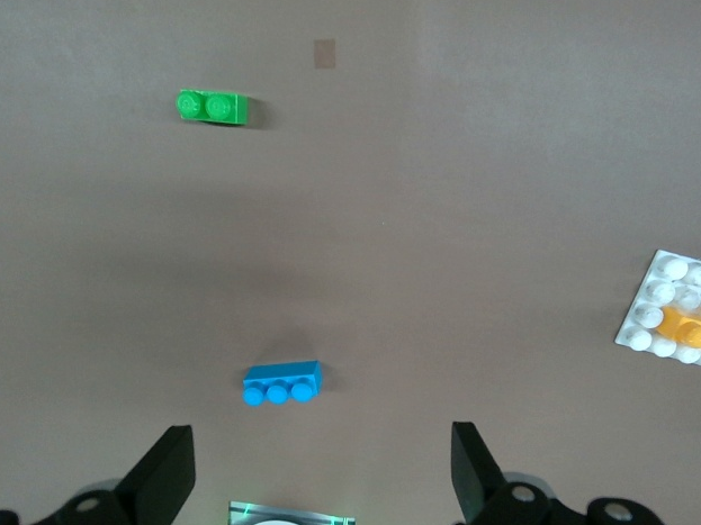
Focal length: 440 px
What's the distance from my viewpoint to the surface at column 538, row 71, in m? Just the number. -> 0.473
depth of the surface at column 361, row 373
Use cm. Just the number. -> 59.2
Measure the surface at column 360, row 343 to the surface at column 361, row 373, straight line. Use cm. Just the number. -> 4.6
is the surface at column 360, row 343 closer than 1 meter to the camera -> yes
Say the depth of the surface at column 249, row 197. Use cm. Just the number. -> 53.5
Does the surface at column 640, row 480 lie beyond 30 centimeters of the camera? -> yes
